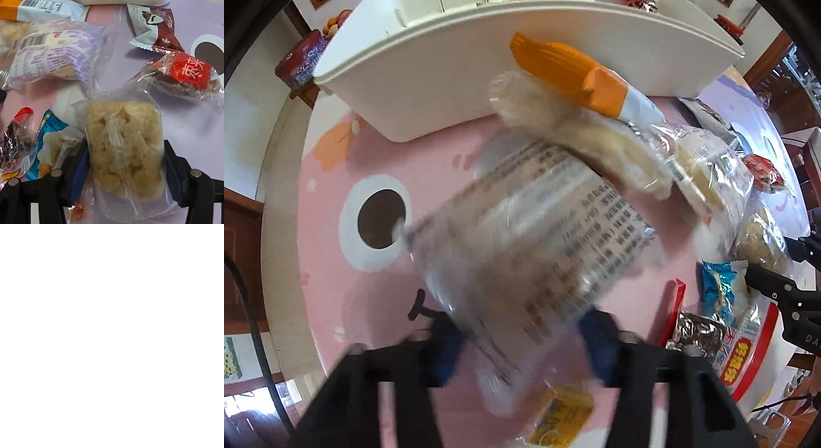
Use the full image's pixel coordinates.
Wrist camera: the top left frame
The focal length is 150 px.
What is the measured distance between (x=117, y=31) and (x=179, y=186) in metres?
0.152

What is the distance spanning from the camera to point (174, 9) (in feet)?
0.464

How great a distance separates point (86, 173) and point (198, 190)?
0.072 meters

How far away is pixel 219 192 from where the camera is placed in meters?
0.059

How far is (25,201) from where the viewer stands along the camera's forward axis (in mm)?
65

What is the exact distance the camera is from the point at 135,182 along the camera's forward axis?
0.097m

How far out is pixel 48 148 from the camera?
117 millimetres

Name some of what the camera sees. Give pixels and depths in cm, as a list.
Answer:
- round table (212, 14): 13.2 cm
- purple-printed bag (57, 54): 10.5 cm
- blue packet (49, 148): 11.7 cm
- red label (187, 76): 8.6 cm

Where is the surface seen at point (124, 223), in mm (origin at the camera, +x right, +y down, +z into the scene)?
(9, 107, 117)

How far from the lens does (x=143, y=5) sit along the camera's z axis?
14.3 centimetres

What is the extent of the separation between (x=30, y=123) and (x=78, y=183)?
0.099 meters

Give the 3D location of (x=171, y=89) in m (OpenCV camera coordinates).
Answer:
(0.038, -0.015, 0.093)

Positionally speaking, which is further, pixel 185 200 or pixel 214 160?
pixel 214 160

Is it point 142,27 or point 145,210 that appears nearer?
point 145,210

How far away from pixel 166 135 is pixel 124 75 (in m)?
0.066

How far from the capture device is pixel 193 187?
67mm

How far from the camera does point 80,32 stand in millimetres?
112

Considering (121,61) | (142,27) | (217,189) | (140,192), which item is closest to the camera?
(217,189)
